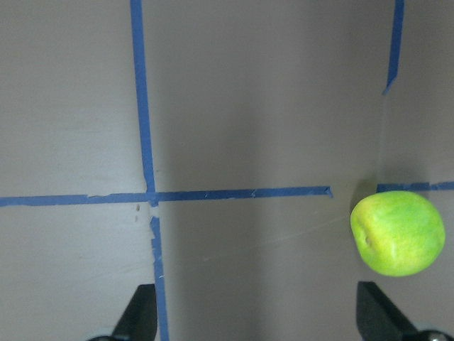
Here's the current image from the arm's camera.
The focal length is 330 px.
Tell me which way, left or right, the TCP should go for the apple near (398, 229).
right

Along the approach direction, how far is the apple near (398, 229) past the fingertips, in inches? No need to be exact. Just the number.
5

